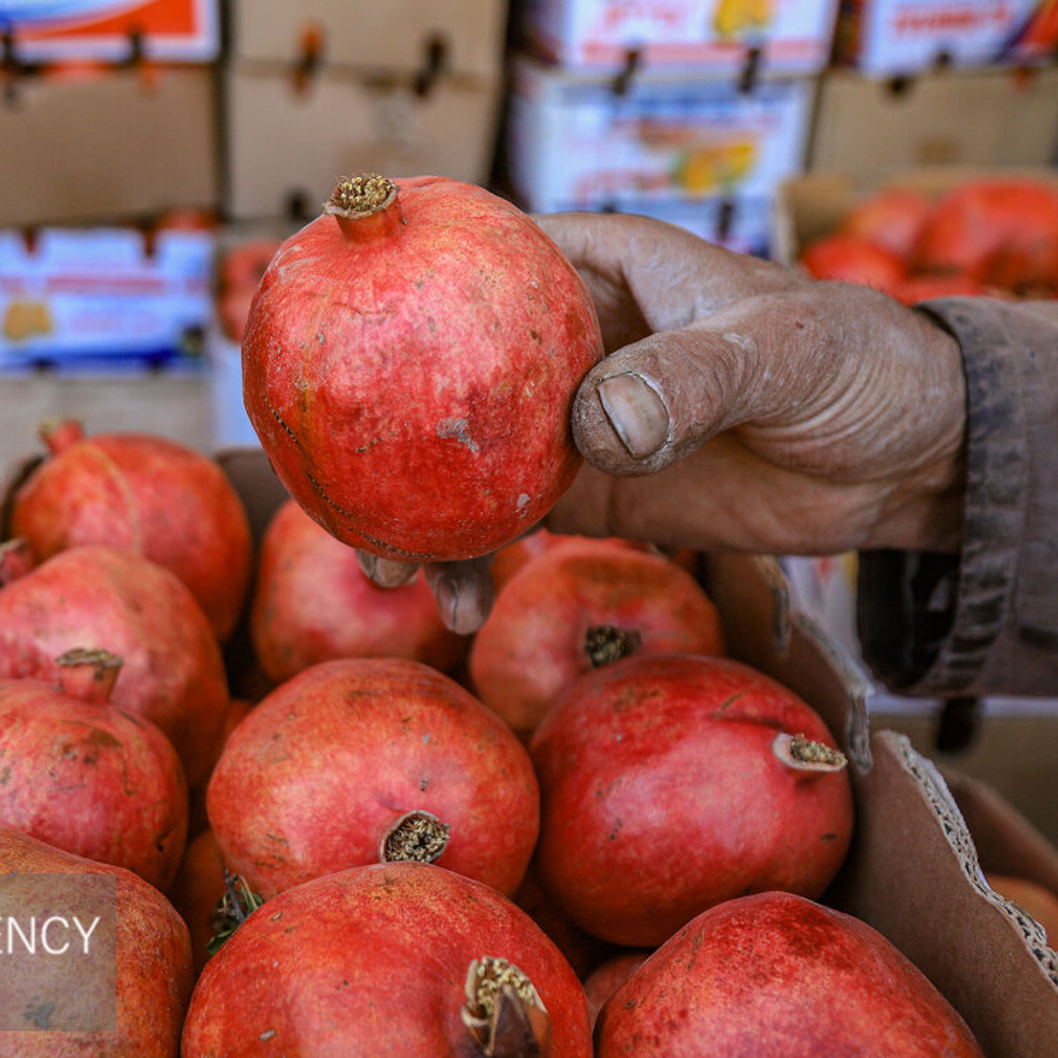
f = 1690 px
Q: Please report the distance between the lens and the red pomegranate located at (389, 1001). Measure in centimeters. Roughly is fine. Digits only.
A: 42
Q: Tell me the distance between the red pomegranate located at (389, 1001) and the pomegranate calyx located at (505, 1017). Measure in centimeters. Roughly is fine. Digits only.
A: 3
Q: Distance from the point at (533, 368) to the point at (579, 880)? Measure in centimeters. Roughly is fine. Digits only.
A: 18
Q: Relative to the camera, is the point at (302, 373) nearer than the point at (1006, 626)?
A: Yes
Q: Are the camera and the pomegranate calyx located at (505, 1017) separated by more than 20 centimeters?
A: Yes
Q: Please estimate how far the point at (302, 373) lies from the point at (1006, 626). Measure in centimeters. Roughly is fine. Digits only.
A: 32
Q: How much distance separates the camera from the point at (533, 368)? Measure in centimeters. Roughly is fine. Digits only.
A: 44
